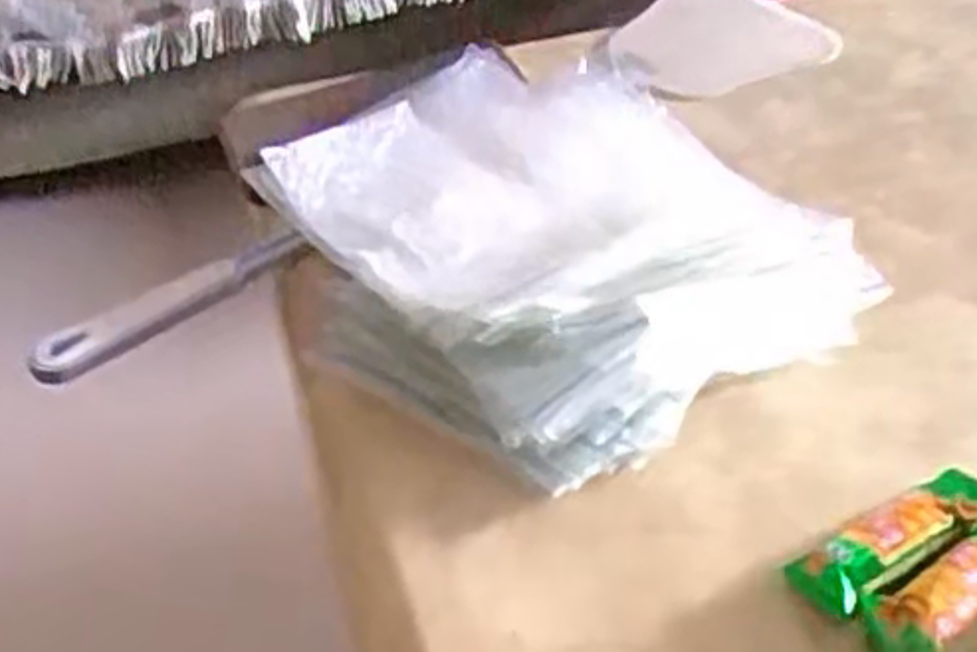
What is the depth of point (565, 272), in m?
0.535
